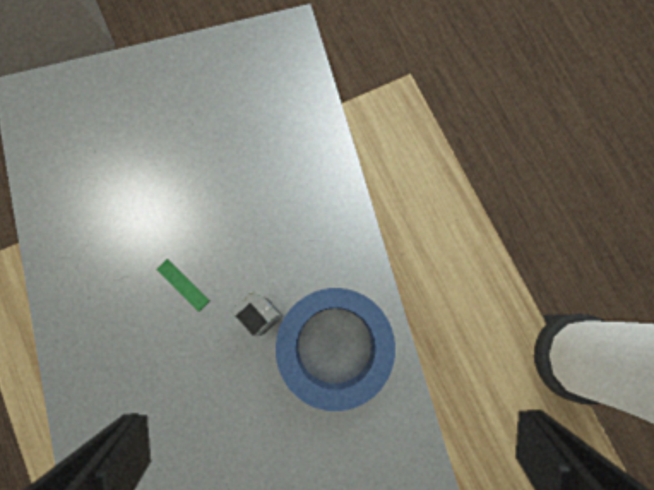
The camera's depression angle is 81 degrees.
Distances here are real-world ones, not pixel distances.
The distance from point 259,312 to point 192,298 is 0.105 meters.
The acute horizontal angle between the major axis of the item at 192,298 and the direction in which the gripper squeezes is 43 degrees.
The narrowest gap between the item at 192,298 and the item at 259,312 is 0.037 meters.
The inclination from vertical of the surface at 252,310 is 90 degrees.
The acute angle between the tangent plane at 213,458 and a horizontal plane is 0 degrees.
